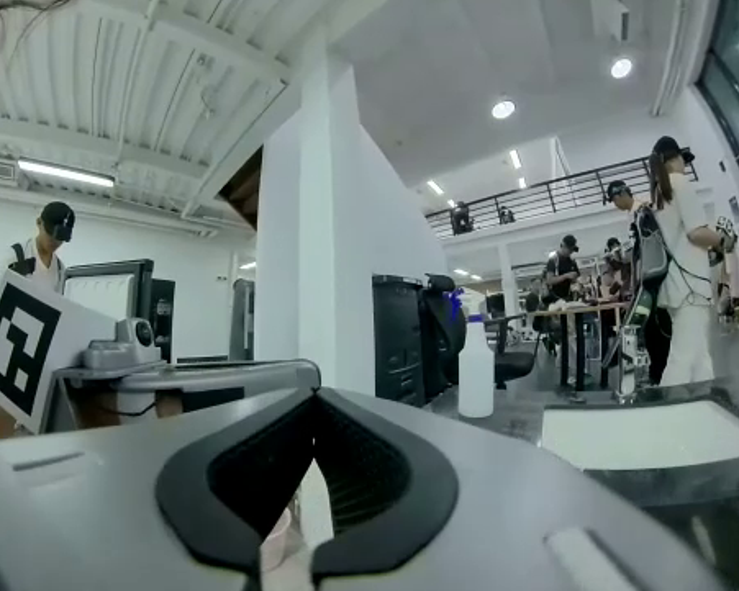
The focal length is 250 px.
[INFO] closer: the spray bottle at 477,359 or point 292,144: The spray bottle at 477,359
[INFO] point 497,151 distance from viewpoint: 551 centimetres
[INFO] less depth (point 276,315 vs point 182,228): Point 276,315
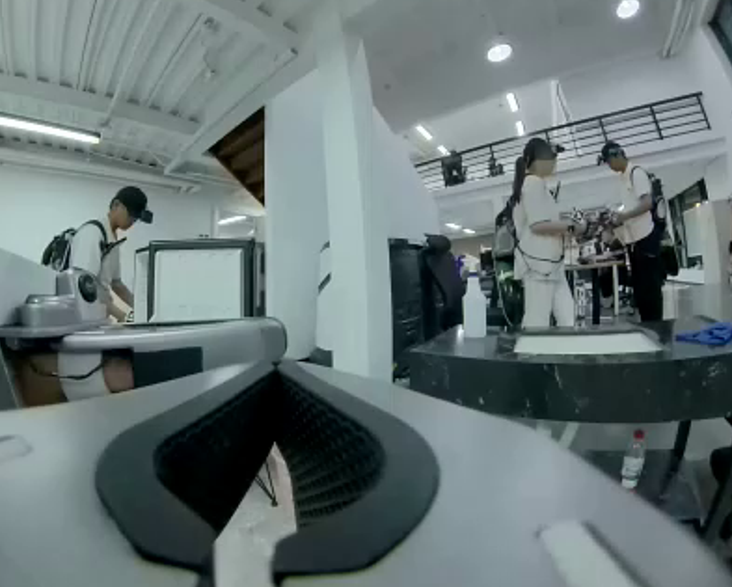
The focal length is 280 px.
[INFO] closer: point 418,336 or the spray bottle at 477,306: The spray bottle at 477,306
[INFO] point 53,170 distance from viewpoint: 198 centimetres
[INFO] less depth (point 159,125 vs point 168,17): Point 168,17
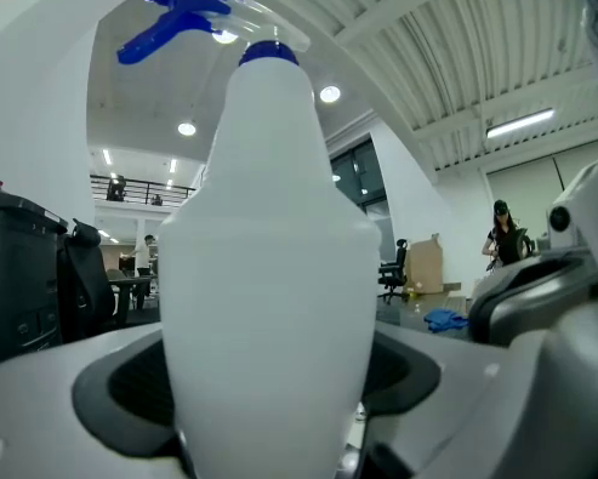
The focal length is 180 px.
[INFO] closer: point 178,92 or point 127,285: Point 127,285
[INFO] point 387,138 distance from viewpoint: 428 centimetres
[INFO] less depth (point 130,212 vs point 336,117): Point 130,212
